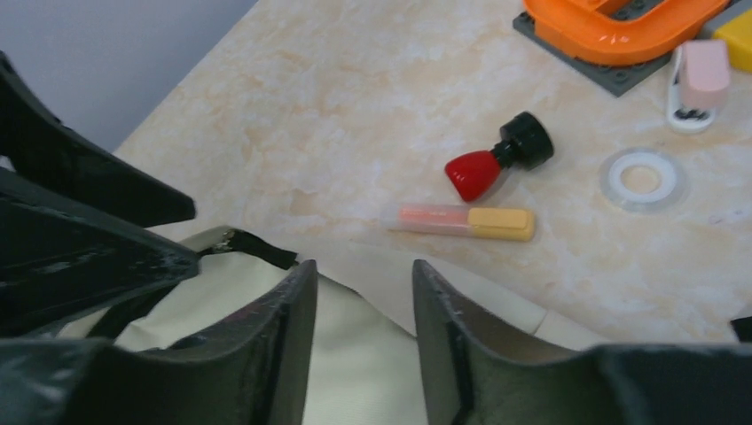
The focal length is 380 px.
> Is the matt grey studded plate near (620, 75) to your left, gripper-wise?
No.
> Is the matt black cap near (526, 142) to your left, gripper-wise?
No.
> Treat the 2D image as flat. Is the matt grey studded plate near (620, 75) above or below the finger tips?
In the 2D image, the matt grey studded plate near (620, 75) is above the finger tips.
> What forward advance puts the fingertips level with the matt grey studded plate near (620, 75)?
19.7 cm ahead.
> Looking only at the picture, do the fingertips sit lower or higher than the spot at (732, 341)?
The fingertips are higher in the picture.
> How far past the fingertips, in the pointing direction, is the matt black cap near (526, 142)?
13.8 cm from the fingertips.
